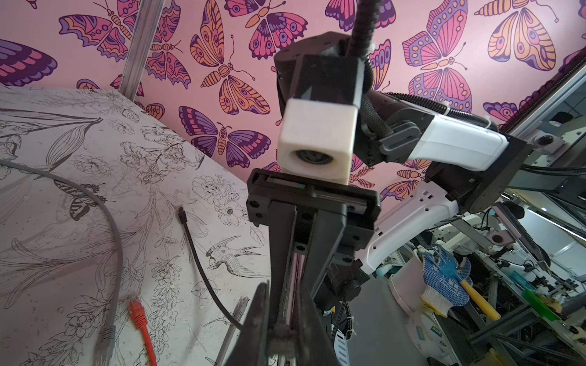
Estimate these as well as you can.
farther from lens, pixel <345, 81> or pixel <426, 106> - Pixel <426, 106>.
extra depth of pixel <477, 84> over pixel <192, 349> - 260 millimetres.
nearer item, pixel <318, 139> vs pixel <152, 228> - Pixel <318, 139>.
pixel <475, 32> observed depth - 507 millimetres.
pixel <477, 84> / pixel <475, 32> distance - 116 millimetres.
